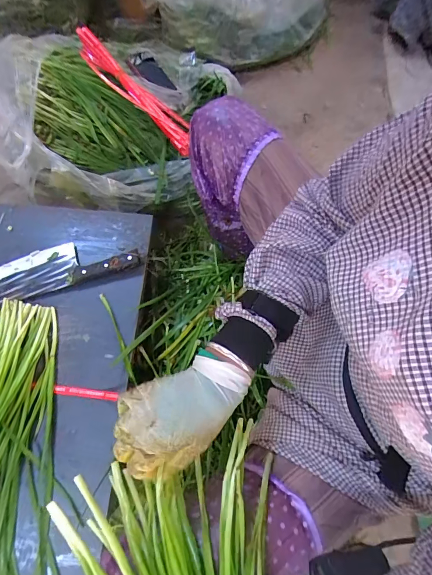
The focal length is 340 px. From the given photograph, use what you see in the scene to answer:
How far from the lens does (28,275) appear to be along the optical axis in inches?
23.74

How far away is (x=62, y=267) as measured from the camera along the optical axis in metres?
0.603

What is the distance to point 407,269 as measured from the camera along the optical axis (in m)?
0.257

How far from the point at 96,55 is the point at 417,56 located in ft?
3.556

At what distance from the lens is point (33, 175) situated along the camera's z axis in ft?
2.537

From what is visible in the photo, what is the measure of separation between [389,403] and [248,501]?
21.1cm

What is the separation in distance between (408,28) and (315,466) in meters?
1.390

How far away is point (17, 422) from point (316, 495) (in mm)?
430

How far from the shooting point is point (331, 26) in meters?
1.426

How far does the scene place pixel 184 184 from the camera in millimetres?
829

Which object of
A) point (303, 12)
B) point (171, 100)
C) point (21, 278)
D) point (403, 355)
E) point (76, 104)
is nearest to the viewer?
point (403, 355)

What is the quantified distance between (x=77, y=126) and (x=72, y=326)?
460mm

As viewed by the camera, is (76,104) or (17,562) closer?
(17,562)

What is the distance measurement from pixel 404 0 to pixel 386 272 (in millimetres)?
1244

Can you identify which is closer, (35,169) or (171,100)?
(35,169)

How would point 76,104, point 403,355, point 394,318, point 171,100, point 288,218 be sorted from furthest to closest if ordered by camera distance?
point 171,100 > point 76,104 > point 288,218 > point 394,318 > point 403,355

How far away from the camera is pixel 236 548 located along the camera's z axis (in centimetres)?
31.9

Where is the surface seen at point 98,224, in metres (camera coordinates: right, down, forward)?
(-0.222, -0.119, 0.644)

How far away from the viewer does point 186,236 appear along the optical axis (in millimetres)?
985

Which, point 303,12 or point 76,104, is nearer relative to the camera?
point 76,104

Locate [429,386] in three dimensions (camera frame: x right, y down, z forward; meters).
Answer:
(0.140, 0.065, 0.222)

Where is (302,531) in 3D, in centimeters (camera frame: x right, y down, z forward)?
(9.1, 26.0, 36.1)

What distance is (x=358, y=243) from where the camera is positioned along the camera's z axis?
1.008 feet
